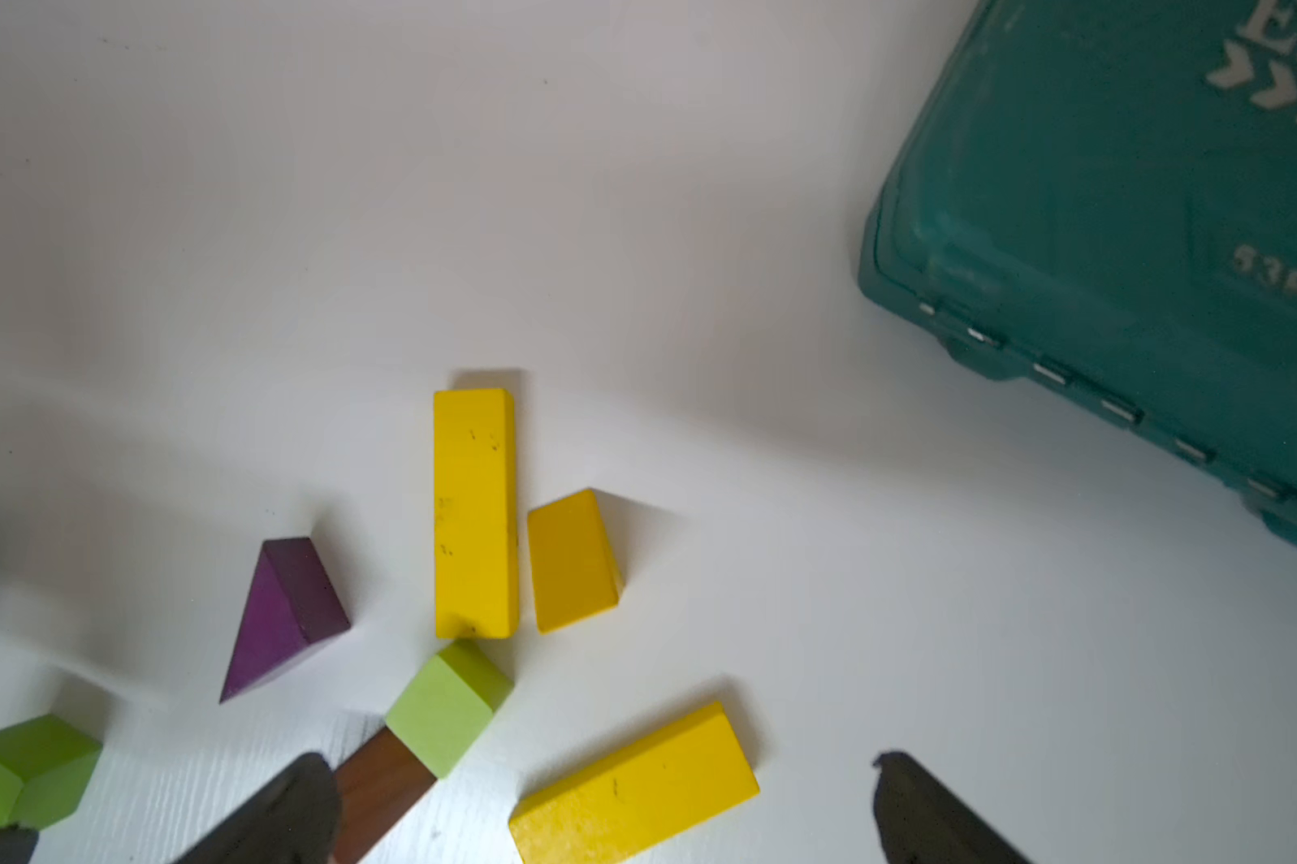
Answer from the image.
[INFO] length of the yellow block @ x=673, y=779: 0.09 meters.
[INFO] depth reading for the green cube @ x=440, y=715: 0.19 meters.
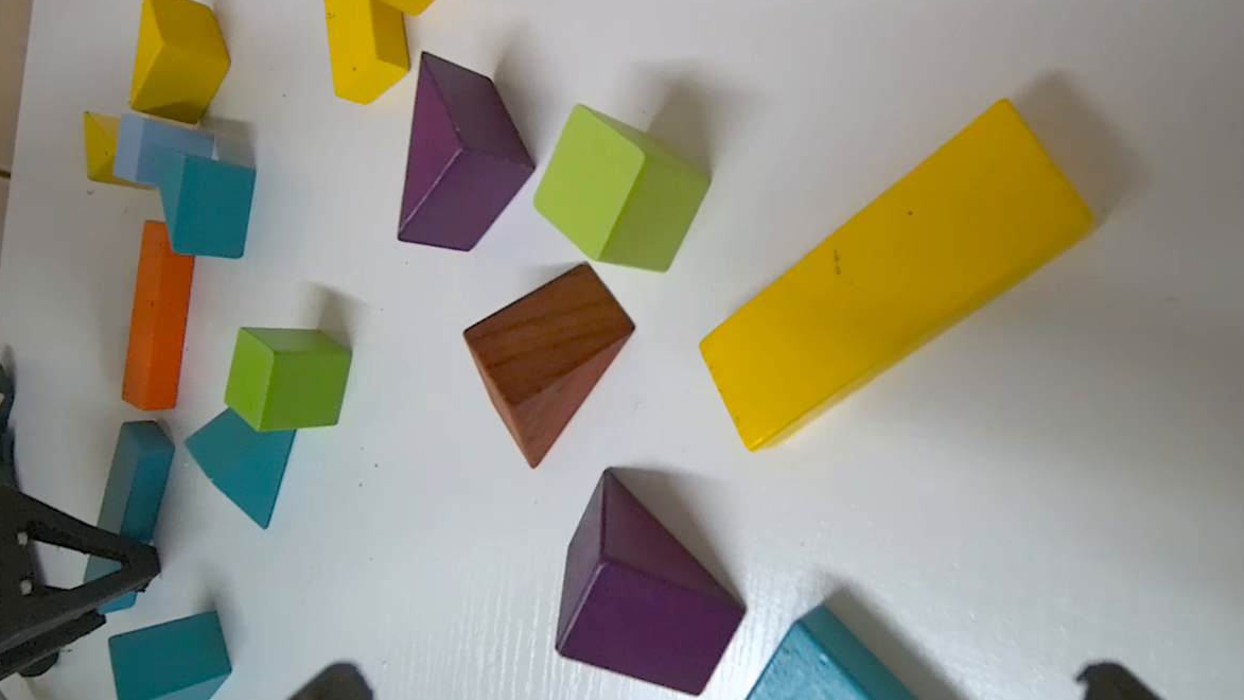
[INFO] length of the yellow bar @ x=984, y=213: 0.09 meters.
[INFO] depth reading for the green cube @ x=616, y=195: 0.18 meters.
